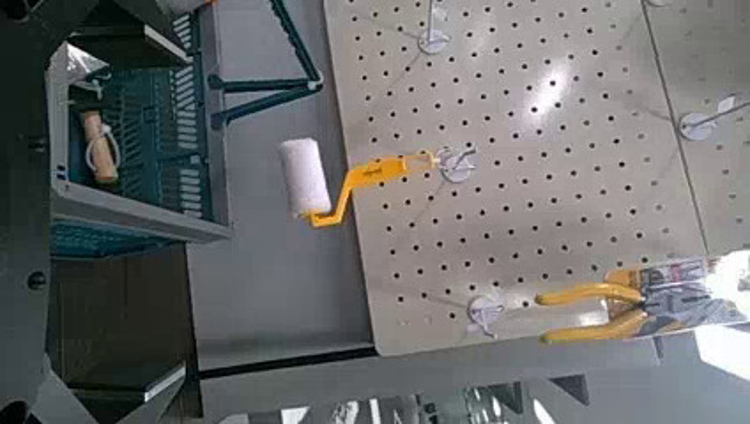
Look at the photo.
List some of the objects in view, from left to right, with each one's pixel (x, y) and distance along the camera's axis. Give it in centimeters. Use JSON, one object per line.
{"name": "teal plastic basket", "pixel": [156, 117], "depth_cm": 40.8}
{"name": "yellow paint roller", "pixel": [303, 168], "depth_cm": 38.7}
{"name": "metal pegboard hook", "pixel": [432, 41], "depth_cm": 49.4}
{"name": "metal pegboard hook", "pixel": [457, 165], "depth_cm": 47.2}
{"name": "metal pegboard hook", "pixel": [483, 311], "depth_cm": 45.0}
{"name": "beige pegboard", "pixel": [579, 175], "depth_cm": 45.8}
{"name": "yellow handled pliers", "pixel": [627, 324], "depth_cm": 35.8}
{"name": "metal pegboard hook", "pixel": [699, 126], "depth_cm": 44.7}
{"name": "beige pegboard", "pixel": [701, 45], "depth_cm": 45.8}

